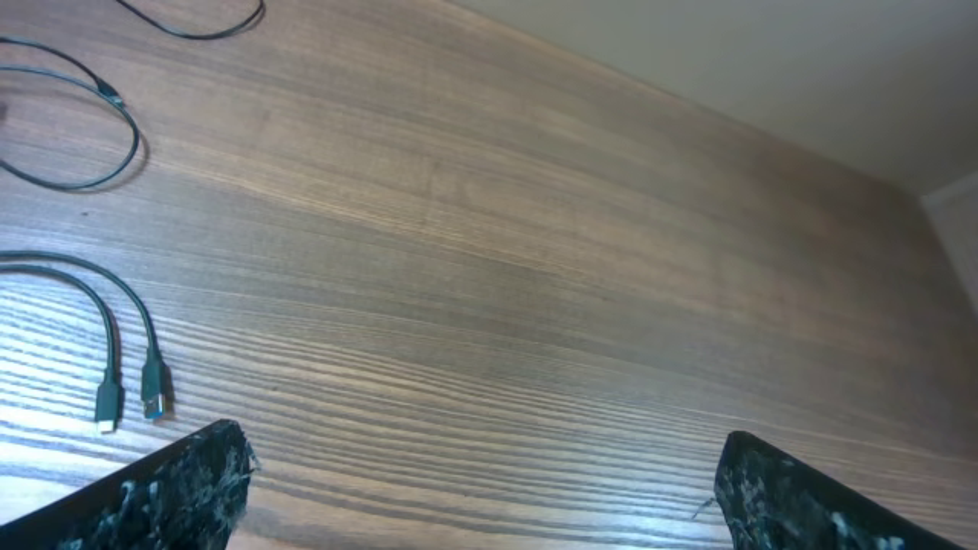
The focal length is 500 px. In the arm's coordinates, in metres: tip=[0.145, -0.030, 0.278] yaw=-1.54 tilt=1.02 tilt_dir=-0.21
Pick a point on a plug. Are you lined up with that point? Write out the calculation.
Plug: at (110, 391)
Going straight down, the gripper lands at: (330, 523)
Error right in the image ≈ -0.151 m
Error up in the image ≈ 0.073 m
Image right, in the arm's axes = (cos(yaw), sin(yaw)) = (cos(-1.54), sin(-1.54)) = (0.031, -1.000)
Image up, in the arm's axes = (-sin(yaw), cos(yaw)) = (1.000, 0.031)
Move = error right × image right + error up × image up = -0.151 × (0.031, -1.000) + 0.073 × (1.000, 0.031) = (0.068, 0.153) m
Goal = tip + move = (0.145, -0.030) + (0.068, 0.153) = (0.213, 0.123) m
Length of the move = √(0.068² + 0.153²) = 0.167 m
Lined up (within 0.02 m)? 0.167 ≥ 0.02, so no
